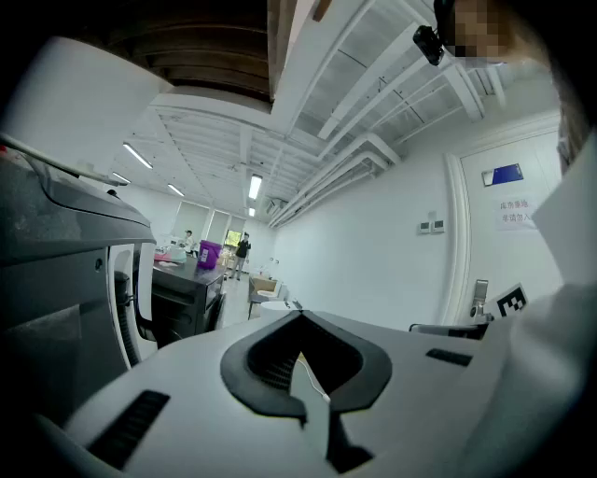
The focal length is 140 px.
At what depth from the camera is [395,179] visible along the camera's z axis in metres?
1.220

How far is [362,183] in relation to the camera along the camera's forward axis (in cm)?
172.5

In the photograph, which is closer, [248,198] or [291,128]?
[291,128]

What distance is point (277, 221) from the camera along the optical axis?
468.8 centimetres

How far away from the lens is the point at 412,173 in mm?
1040

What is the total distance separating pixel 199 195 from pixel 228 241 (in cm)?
185.5

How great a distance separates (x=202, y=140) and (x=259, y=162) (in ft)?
3.706

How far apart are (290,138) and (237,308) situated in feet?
10.178

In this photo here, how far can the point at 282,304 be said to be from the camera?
8.001ft

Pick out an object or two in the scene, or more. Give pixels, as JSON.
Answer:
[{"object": "machine", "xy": [65, 281]}]

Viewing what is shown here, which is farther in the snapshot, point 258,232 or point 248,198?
point 258,232

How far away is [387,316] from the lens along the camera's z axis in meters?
1.025

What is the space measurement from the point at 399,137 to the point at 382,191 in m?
0.666

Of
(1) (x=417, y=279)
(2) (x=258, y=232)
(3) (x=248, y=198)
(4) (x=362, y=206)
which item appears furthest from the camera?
(2) (x=258, y=232)

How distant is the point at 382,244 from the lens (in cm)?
126.9

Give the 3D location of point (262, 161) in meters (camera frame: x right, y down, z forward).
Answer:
(-0.652, -1.495, 2.350)

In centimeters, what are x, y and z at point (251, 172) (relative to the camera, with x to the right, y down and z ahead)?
(-98.4, -148.0, 272.6)

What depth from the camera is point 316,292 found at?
84.56 inches
